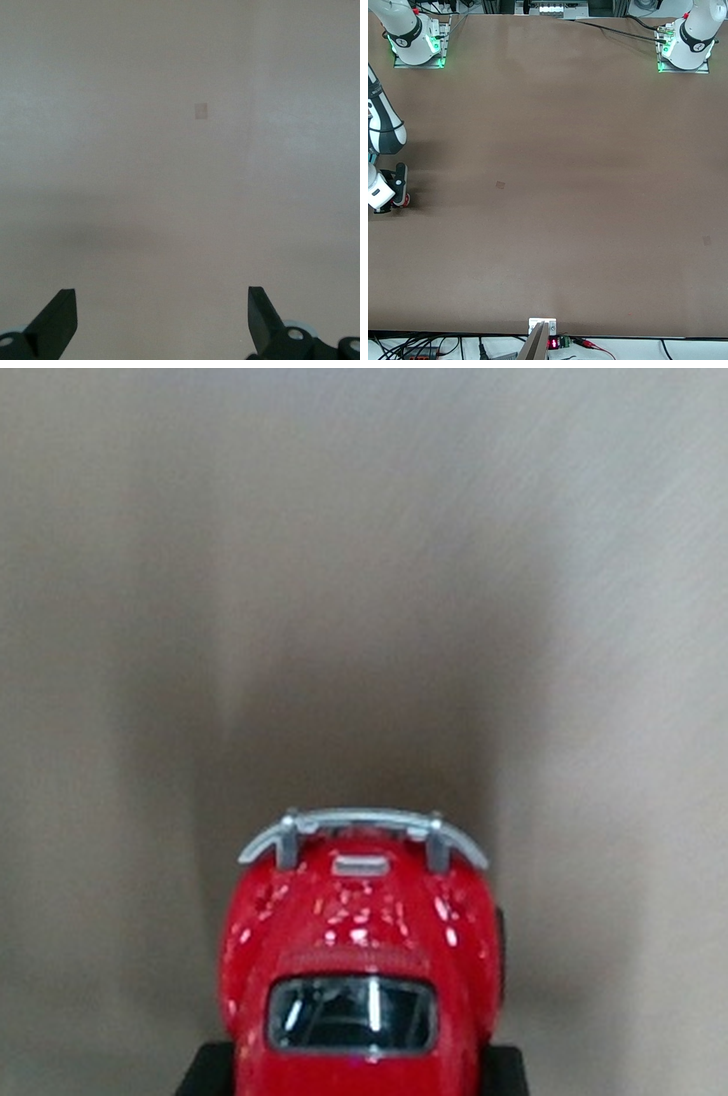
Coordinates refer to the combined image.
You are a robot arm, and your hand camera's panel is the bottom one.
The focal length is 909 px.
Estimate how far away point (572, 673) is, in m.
0.17
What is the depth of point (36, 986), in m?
0.18
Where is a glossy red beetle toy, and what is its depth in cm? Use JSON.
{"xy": [354, 1071], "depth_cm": 13.2}
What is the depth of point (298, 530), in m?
0.16
